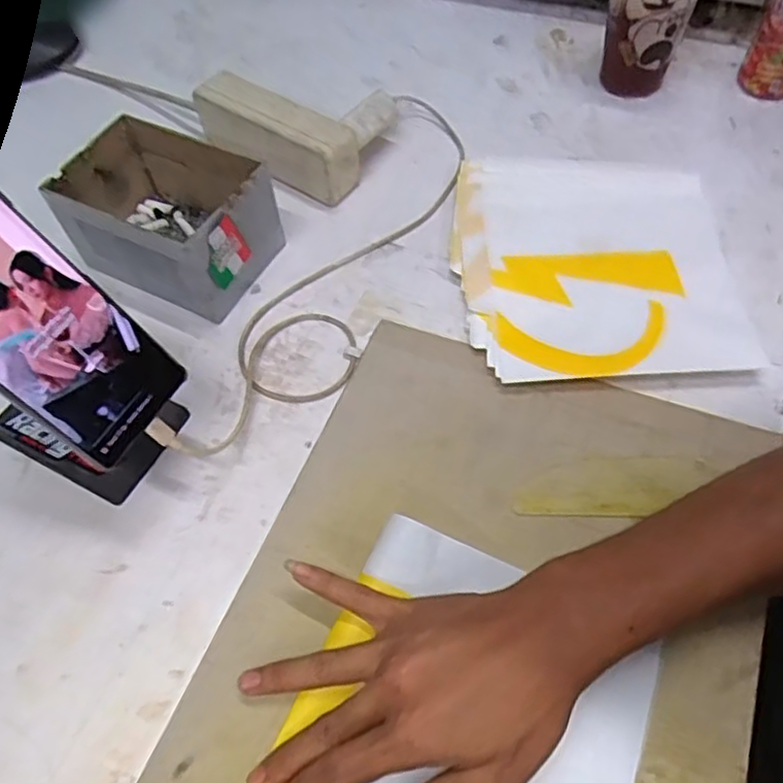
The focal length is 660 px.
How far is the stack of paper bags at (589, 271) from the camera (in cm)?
49.7
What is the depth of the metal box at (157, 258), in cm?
50.8
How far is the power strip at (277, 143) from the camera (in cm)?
57.5
